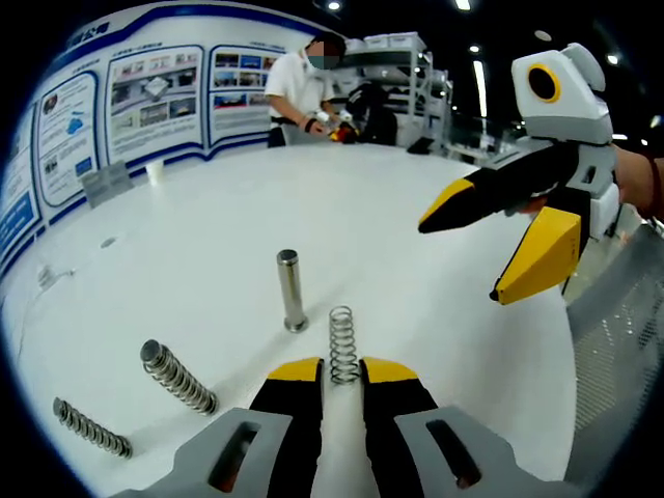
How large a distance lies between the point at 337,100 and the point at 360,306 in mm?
2672

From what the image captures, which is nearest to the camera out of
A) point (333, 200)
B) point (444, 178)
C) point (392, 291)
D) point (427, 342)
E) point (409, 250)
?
point (427, 342)

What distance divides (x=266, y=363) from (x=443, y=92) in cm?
366.1

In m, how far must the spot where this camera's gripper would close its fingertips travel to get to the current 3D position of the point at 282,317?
0.057

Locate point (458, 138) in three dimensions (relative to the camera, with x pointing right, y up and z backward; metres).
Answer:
(2.789, 2.682, -4.025)

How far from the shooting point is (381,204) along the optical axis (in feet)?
1.145

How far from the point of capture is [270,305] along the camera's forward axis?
6.29 inches

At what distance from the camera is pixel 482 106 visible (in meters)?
3.414

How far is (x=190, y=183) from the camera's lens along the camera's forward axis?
0.499m

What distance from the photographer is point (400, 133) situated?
1980 millimetres

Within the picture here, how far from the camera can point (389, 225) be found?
28.4cm

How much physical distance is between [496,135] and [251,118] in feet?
17.112

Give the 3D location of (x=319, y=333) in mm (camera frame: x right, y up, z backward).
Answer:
(-12, -53, -141)

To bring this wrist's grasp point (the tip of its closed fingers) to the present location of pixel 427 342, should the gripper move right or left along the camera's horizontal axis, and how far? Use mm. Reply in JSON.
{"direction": "right", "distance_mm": 59}

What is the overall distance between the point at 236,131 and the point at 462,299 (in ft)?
7.957

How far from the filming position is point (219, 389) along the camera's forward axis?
0.098 metres

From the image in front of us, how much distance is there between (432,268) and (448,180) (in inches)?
20.73

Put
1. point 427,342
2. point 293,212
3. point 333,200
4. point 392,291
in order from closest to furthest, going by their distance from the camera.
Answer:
point 427,342 → point 392,291 → point 293,212 → point 333,200

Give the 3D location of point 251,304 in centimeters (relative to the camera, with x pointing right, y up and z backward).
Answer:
(-6.7, -3.9, -15.9)

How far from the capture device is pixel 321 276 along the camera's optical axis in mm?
192

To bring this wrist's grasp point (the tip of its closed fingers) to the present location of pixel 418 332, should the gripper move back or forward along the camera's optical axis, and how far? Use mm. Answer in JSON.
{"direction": "forward", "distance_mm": 27}

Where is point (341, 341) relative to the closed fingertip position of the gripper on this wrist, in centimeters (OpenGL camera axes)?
(-0.1, 0.2, -1.8)

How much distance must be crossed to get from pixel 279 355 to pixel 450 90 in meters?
3.861

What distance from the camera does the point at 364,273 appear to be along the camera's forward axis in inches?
7.77

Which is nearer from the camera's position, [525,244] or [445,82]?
[525,244]

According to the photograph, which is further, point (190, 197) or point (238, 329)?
point (190, 197)
